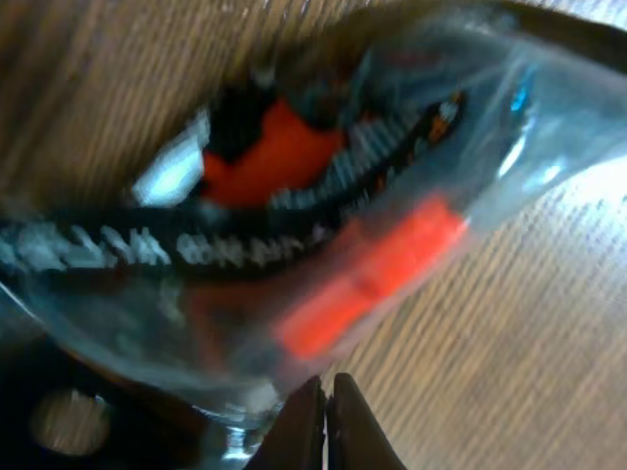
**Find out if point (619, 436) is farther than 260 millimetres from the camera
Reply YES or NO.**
NO

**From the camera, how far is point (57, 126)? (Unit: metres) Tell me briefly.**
The range from the camera to point (57, 126) is 0.087 metres.

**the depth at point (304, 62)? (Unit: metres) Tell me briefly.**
The camera is separated from point (304, 62) by 0.083 metres.

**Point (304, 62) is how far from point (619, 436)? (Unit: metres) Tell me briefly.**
The real-world distance between point (619, 436) and point (304, 62) is approximately 0.120 metres.

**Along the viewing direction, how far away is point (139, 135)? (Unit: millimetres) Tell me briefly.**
Point (139, 135) lies at roughly 87 millimetres from the camera.

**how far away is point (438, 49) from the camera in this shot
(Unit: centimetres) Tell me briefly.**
The distance from the camera to point (438, 49) is 7.6 centimetres.

